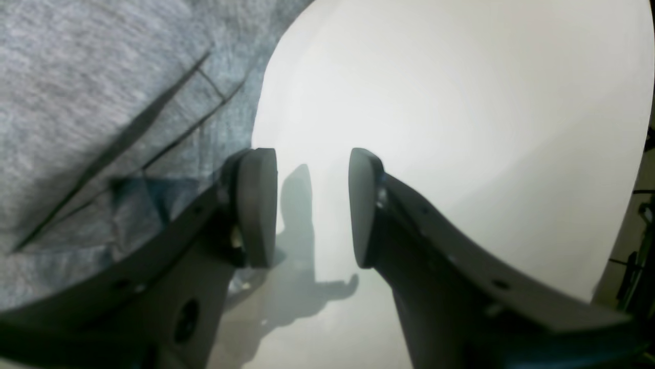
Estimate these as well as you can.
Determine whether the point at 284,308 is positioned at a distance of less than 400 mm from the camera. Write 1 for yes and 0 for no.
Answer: 1
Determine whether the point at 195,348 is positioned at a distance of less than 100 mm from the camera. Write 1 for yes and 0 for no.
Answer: 1
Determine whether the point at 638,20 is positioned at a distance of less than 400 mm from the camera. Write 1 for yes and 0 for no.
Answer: 1
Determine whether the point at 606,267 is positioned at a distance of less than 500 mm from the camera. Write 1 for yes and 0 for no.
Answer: 1
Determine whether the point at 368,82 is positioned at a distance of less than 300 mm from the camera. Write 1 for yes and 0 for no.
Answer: 1
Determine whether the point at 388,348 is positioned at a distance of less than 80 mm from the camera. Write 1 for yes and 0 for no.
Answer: 0
